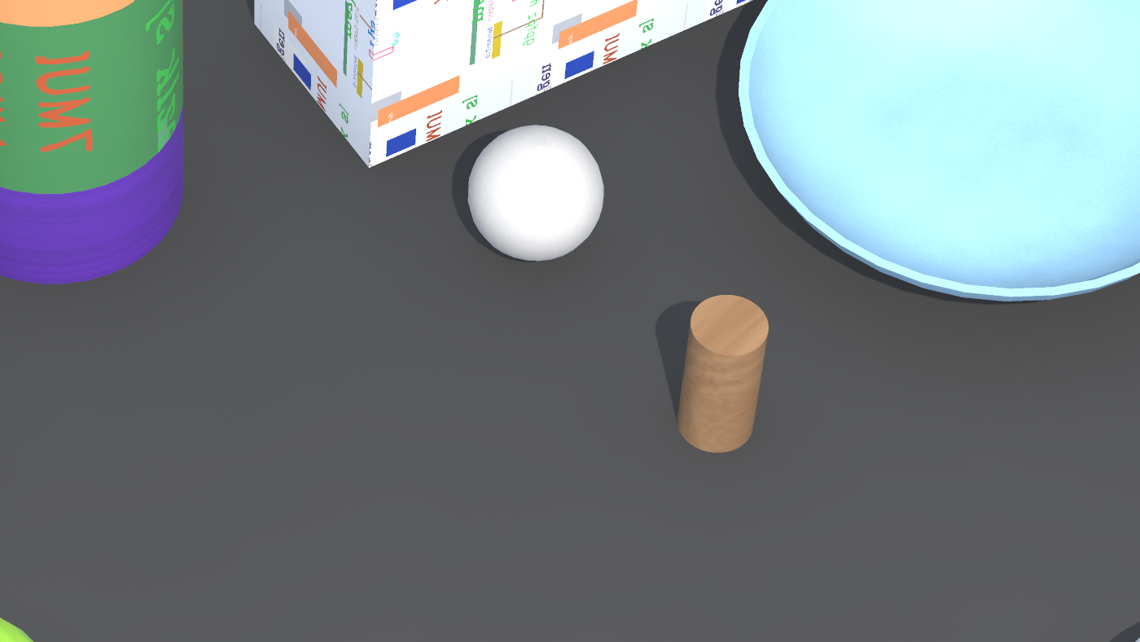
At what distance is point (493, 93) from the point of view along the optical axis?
1288 mm

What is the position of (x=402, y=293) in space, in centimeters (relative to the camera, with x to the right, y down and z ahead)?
(-4.9, -0.8, 125.0)

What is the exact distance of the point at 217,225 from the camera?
126.2 cm

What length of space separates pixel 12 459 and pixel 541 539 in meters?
0.151

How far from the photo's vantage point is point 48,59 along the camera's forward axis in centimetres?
117.0

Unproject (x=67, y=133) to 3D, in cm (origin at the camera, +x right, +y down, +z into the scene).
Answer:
(-14.0, -5.2, 119.4)

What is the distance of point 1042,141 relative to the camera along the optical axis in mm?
1299

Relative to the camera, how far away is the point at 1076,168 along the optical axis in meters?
1.293

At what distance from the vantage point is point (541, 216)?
1233 mm

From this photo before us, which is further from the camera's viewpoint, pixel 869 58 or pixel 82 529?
pixel 869 58

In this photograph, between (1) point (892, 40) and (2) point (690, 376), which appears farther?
(1) point (892, 40)

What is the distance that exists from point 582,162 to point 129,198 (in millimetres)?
131

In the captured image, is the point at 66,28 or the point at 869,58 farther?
the point at 869,58

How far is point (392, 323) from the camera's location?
124.3 cm

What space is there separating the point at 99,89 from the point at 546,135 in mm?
136

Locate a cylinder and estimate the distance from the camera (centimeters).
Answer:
[722, 373], 119.2 centimeters

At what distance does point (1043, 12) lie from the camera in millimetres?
1320

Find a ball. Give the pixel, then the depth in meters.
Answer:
[536, 192], 1.232 meters

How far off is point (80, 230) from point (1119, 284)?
307 mm
